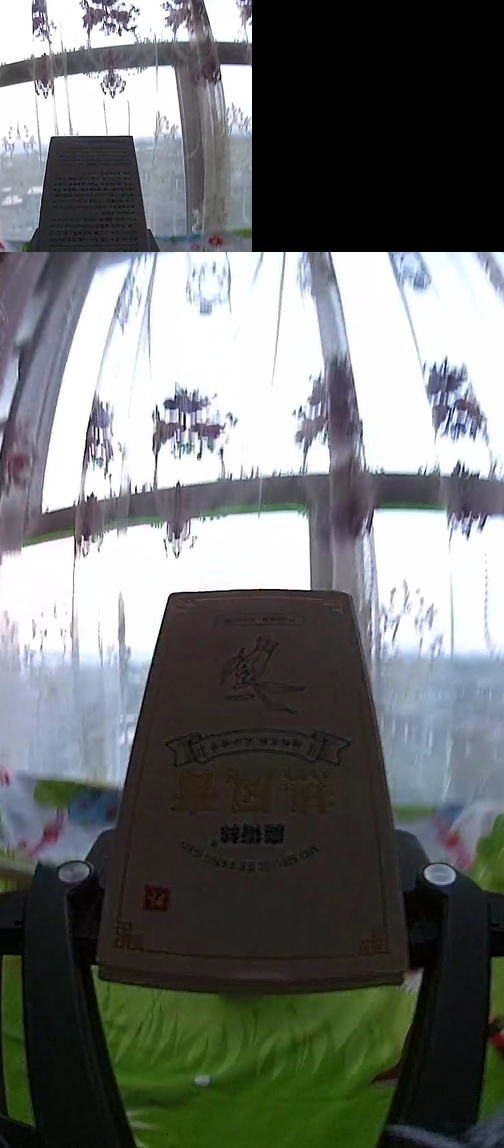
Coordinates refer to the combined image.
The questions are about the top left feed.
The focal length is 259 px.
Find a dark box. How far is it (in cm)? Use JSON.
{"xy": [93, 225], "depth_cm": 9.5}
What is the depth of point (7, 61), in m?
0.700
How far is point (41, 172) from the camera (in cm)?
72.6
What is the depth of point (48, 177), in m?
0.110
